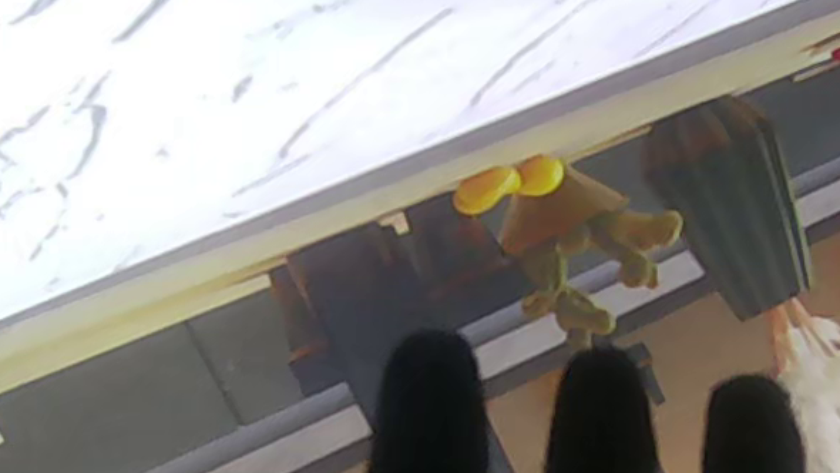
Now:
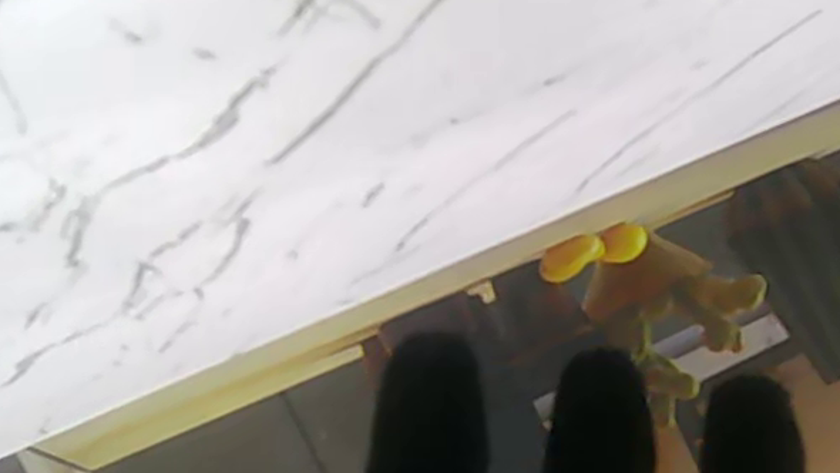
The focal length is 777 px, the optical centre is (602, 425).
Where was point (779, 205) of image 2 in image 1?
[697, 142]
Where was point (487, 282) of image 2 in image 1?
[400, 213]
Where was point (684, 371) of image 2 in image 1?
[600, 306]
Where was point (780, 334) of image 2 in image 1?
[696, 271]
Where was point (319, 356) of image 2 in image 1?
[223, 285]
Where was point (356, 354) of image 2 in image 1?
[263, 283]
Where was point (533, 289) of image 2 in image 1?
[447, 221]
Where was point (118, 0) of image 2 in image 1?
out of view
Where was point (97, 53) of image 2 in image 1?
out of view
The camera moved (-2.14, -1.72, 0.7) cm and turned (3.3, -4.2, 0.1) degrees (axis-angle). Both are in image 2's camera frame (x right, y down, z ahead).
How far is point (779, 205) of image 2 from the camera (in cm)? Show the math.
Match in image 1: (697, 142)
Lens distortion: small
Without the rotation = (697, 142) rotated by (-3.3, 4.2, -0.1) degrees = (753, 189)
Shift in x = 753 - 779 = -26 px
Pixels from centre = 753 - 602 = 151 px
Depth = (focal length · move right - pixels from centre · move ahead) / shift = (777 · (-2.14) - 151 · 0.7) / (-26) = (-1662.78 - 105.7) / (-26) = -1768.48 / (-26) = 68.0 cm
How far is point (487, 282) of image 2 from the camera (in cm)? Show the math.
Match in image 1: (400, 213)
Lens distortion: small
Without the rotation = (400, 213) rotated by (-3.3, 4.2, -0.1) degrees = (462, 264)
Shift in x = 462 - 487 = -25 px
Pixels from centre = 462 - 602 = -140 px
Depth = (focal length · move right - pixels from centre · move ahead) / shift = (777 · (-2.14) - (-140) · 0.7) / (-25) = (-1662.78 - (-98)) / (-25) = -1564.78 / (-25) = 62.6 cm
